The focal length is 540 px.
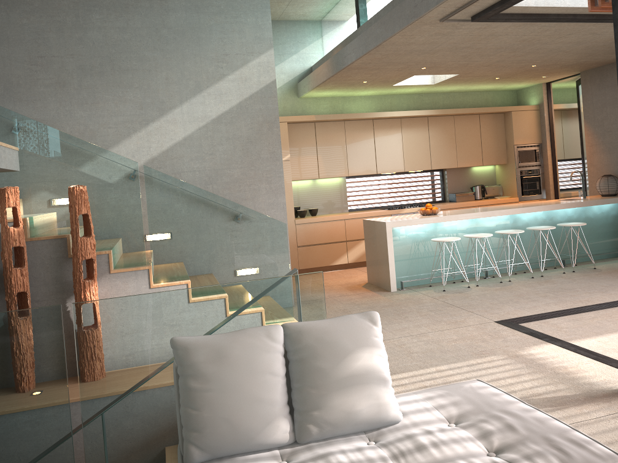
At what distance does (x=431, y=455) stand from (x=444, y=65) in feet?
20.5

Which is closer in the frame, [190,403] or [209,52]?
[190,403]

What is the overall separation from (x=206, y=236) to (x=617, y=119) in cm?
677

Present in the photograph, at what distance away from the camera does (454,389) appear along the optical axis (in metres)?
2.82

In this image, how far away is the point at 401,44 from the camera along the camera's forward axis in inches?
234

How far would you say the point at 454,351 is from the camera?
15.0 feet

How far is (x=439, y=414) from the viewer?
2558 millimetres

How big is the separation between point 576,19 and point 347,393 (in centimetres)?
478

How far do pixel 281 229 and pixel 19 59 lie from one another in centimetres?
339

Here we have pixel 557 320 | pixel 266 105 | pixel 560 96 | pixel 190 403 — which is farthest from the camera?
pixel 560 96

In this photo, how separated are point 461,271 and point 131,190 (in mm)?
4173

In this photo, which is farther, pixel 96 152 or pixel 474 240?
pixel 474 240

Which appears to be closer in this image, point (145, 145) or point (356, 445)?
point (356, 445)

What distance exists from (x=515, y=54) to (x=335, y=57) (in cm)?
238

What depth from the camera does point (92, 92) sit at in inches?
232

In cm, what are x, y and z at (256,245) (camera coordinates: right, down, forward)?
(-49, 13, 517)

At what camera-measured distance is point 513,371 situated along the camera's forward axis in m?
4.04

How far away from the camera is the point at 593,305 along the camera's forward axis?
18.4 feet

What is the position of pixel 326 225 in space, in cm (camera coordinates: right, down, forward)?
(28, -10, 888)

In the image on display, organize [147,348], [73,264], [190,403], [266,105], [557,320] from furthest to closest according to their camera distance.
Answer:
[266,105]
[557,320]
[73,264]
[147,348]
[190,403]

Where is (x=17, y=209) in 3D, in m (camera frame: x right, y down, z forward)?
(-2.34, -0.18, 4.36)

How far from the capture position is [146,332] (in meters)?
2.89

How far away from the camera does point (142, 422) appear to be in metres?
2.91
